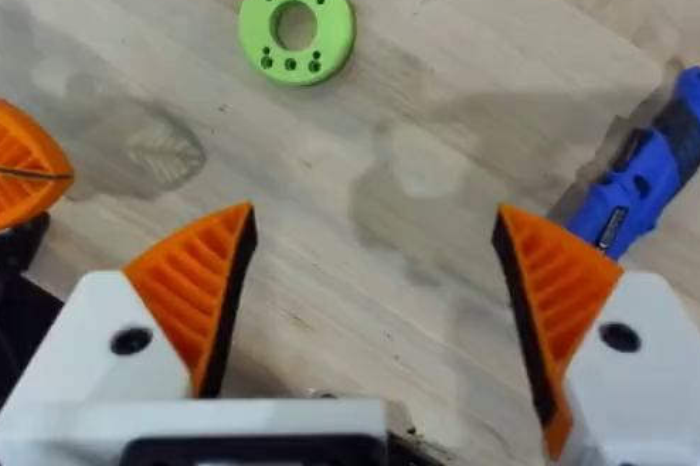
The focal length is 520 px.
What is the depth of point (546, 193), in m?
0.418
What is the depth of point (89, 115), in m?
0.454
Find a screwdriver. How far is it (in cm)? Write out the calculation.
Pixel: (648, 169)
Endpoints: (626, 141), (684, 185)
Size in pixels = sqrt((684 - 626)^2 + (185 - 141)^2) = 73 px
Actual size ≈ 5.0 cm
Distance from the camera = focal length * actual size / size in pixels = 520 * 5.0 / 73 = 35.6 cm
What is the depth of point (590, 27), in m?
0.392
